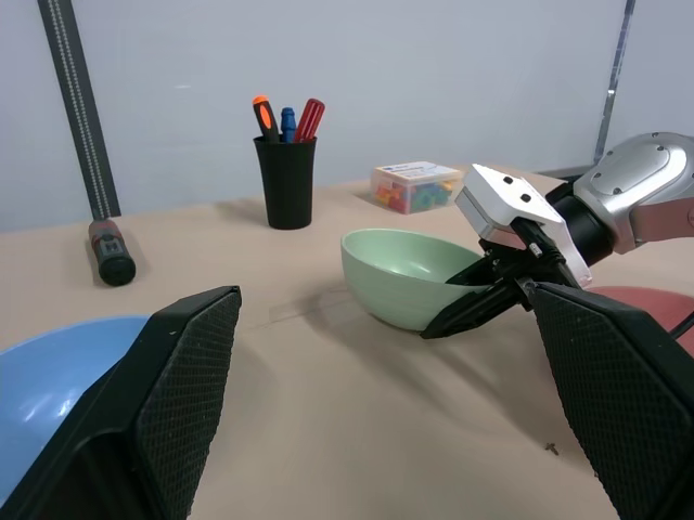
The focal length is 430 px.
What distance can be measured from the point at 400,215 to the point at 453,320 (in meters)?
0.37

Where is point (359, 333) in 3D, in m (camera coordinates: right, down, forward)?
(0.011, 0.059, 0.361)

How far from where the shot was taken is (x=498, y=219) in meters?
0.24

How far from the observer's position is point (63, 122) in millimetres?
725

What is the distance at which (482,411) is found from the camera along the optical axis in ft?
0.90

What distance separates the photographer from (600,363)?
7.5cm

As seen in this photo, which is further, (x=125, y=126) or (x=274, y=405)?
(x=125, y=126)

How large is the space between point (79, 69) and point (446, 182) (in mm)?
626

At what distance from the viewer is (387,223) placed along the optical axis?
2.046ft

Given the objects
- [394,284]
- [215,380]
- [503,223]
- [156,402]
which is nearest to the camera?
[156,402]

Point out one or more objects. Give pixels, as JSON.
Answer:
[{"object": "green bowl", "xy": [403, 274]}]

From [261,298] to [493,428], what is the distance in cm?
24.3

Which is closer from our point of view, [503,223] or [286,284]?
[503,223]

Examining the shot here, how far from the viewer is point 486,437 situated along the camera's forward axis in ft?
0.84

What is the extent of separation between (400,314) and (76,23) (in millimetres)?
722

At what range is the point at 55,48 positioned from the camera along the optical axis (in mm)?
678

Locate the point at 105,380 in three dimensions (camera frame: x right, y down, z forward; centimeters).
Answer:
(-3.6, 1.8, 6.4)

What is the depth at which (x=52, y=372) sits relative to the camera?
0.27m
